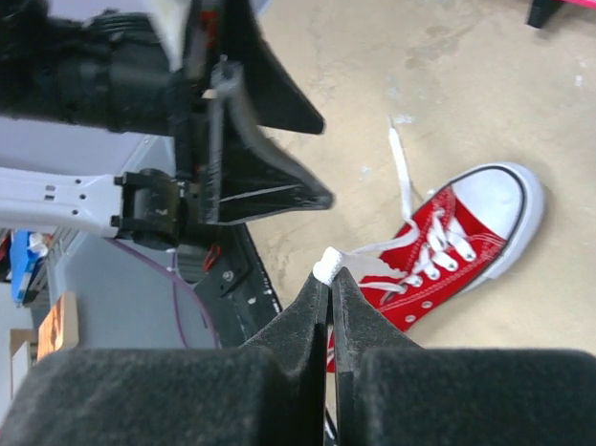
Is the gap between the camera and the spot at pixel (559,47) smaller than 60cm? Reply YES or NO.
YES

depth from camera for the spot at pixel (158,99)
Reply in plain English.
Maybe 22.7cm.

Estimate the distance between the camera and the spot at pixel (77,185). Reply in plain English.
Depth: 46.5cm.

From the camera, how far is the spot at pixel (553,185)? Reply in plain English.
Around 31.9cm.

